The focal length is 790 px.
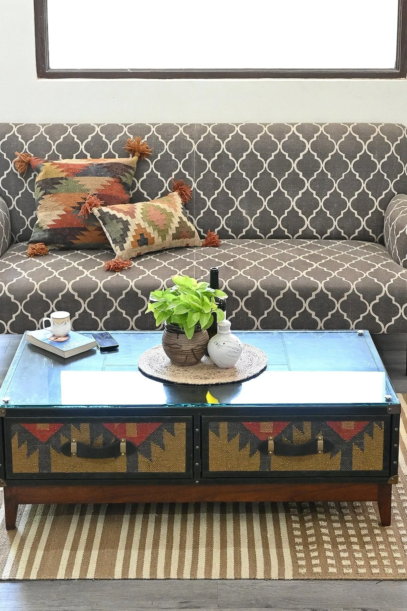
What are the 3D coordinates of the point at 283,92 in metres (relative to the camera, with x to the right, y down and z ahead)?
(0.39, -1.03, 3.87)

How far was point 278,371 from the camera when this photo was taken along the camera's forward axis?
239 cm

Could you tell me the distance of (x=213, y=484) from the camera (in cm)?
223

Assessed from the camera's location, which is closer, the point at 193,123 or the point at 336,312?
the point at 336,312

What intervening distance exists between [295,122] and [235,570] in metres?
2.43

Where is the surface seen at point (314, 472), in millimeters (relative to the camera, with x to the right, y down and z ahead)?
(311, 468, 2222)

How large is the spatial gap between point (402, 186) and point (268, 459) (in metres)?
1.96

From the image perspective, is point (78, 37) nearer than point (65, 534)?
No

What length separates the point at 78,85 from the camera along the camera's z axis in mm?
3857

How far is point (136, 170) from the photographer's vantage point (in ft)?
12.1

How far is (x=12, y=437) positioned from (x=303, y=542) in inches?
33.9

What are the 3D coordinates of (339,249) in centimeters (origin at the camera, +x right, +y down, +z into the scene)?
(61, -25, 354)

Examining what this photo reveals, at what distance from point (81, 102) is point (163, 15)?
58 centimetres

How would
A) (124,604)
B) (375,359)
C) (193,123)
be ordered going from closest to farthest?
(124,604), (375,359), (193,123)

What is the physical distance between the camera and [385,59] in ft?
12.8

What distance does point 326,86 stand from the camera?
3.86 meters

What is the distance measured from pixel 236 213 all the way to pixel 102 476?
1.82 metres

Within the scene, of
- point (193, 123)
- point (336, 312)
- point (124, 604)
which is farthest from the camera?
point (193, 123)

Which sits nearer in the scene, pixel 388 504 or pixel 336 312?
pixel 388 504

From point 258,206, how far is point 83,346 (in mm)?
1468

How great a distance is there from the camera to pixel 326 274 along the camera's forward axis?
3223mm

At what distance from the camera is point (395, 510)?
2363 mm

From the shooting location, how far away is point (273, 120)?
390cm
